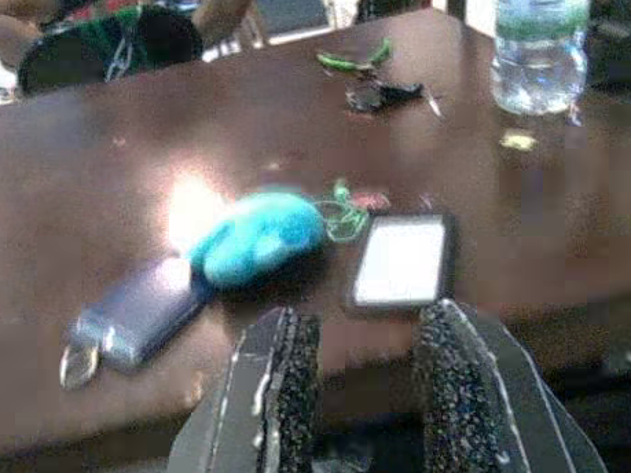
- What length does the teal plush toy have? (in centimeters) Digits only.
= 8.7
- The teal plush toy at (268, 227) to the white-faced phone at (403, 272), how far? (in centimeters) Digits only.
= 8.7
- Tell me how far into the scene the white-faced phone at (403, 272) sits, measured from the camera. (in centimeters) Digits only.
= 34.2
